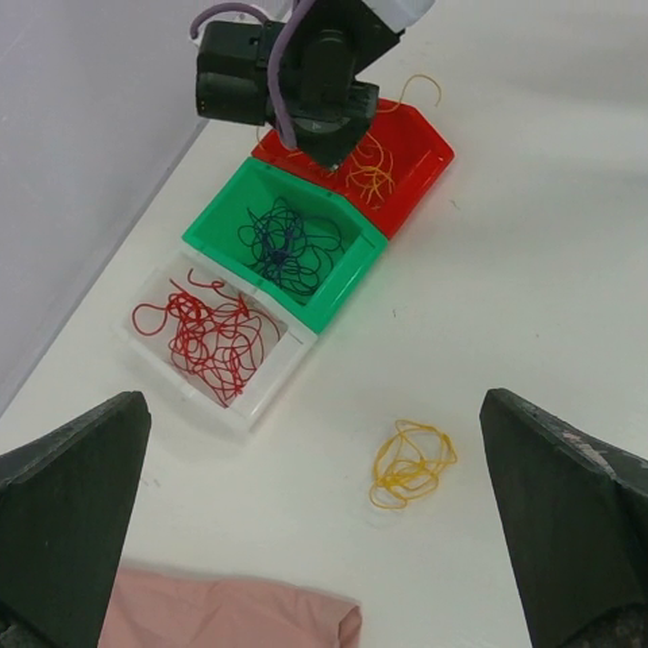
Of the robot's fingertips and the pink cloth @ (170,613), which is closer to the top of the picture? the robot's fingertips
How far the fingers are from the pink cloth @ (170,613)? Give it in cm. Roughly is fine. 44
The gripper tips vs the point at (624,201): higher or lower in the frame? lower
